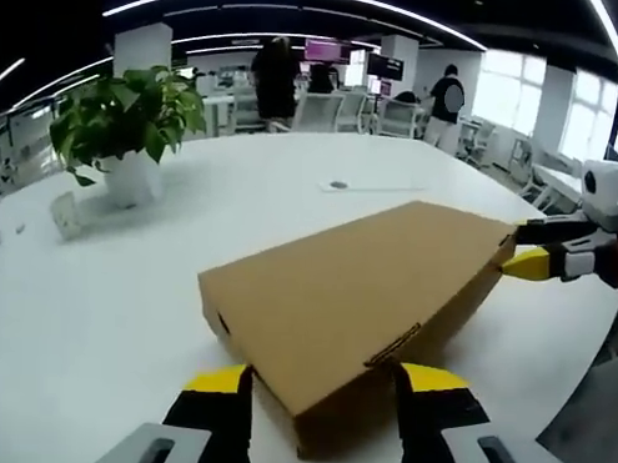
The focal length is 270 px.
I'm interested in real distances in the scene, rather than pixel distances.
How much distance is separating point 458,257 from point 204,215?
1.401 ft

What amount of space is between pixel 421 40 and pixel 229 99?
5.581 meters

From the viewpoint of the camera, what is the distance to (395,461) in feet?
0.491

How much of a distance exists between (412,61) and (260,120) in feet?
17.342

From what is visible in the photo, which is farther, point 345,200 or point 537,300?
point 345,200

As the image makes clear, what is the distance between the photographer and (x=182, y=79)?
0.485m

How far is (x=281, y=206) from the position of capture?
0.505 metres

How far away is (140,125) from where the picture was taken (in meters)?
0.379

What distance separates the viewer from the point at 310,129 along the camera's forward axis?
2.169 metres

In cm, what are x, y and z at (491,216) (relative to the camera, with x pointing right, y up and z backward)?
(45.2, 4.7, -54.6)

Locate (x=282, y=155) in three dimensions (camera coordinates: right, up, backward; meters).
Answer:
(-0.082, 0.236, -0.793)

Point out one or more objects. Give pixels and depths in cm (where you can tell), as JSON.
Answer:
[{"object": "white round table", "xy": [80, 317]}, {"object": "potted green plant", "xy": [124, 117], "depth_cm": 35.6}, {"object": "closed brown cardboard shoe box", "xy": [355, 292], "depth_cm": 15.0}]

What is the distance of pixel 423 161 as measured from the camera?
0.872 meters

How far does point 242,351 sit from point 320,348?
0.040 meters

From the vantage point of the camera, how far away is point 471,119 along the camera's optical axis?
4.114 m

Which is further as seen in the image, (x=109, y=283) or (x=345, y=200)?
(x=345, y=200)

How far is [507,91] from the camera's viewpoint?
3705 millimetres

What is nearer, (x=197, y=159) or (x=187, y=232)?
(x=187, y=232)
